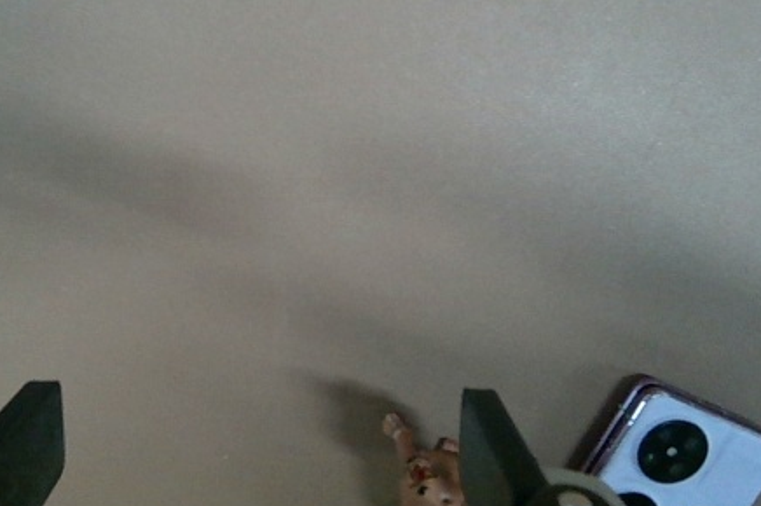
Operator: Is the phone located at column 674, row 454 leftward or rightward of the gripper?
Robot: Right
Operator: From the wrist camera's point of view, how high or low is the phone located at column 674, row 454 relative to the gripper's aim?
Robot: Down: 7.2 cm
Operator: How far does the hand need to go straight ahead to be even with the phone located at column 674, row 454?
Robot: 12.5 cm
